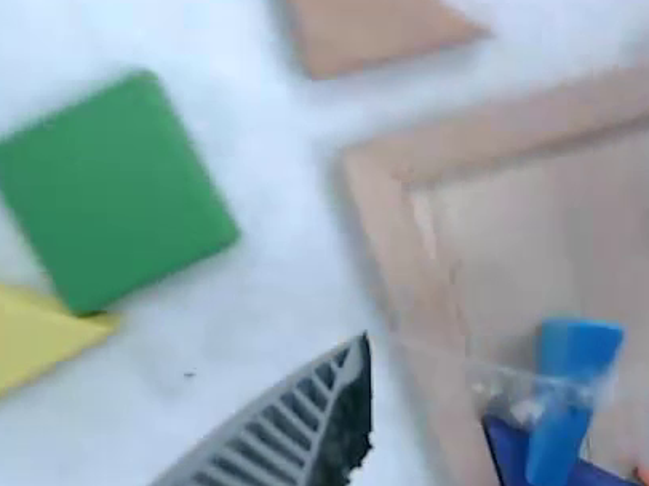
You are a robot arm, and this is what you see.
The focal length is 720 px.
1. Check whether the green square measures more than 0.9in from side to side. Answer in JSON.
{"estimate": true}
2. If I'm looking through this camera, how far away is the green square in inches? Answer in JSON.
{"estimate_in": 5.3}
3. What is the depth value of the tan triangle located at <362, 16> in inches? Answer in JSON.
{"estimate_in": 5.1}
